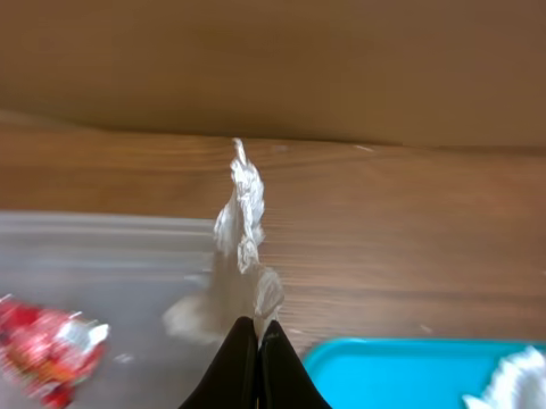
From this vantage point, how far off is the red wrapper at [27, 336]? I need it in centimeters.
30.0 centimeters
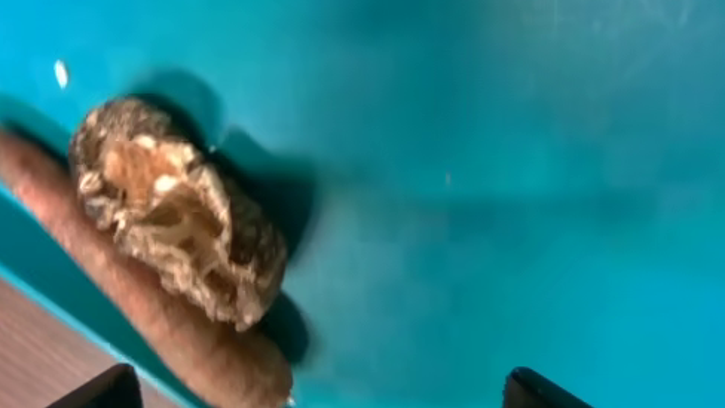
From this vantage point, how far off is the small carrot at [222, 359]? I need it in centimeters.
13.1 centimeters
